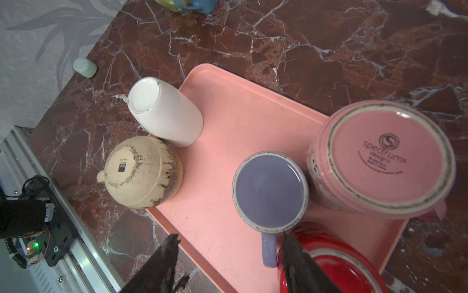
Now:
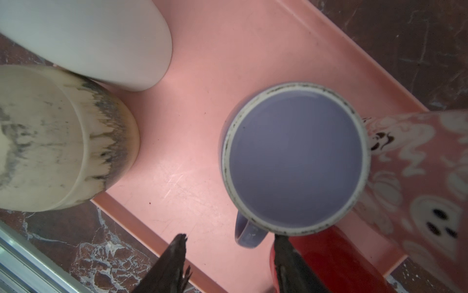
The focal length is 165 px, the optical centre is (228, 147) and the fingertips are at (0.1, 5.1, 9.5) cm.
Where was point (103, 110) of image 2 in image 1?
[169, 152]
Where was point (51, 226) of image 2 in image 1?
[122, 242]
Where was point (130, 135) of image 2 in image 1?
[179, 168]
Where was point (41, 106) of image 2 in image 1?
[147, 148]
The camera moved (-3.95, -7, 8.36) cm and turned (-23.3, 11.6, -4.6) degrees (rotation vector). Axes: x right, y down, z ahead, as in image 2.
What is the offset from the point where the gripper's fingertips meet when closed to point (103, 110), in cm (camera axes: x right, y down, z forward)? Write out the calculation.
Match in image 1: (169, 152)
Lens distortion: small, but non-square pixels can throw off triangulation
Depth by eye ≈ 12.2 cm
Right of the camera ≈ -9.3 cm
Down from the camera ≈ -2.5 cm
From the fingertips = (right, down, depth) − fingertips = (-9.3, -2.5, 12.2) − (0.1, 5.1, 9.5) = (-9.4, -7.6, 2.7) cm
Between the fingers? no
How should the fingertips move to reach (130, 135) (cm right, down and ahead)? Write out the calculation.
Match in image 1: (179, 168)
Lens distortion: small, but non-square pixels can throw off triangulation
Depth by eye ≈ 14.9 cm
Right of the camera = (x − centre x) × depth / focal length = (130 − 228) × 14.9 / 165 = -8.8 cm
Down from the camera = (y − centre y) × depth / focal length = (135 − 147) × 14.9 / 165 = -1.1 cm
From the fingertips = (right, down, depth) − fingertips = (-8.8, -1.1, 14.9) − (0.1, 5.1, 9.5) = (-8.9, -6.2, 5.4) cm
Between the fingers? no
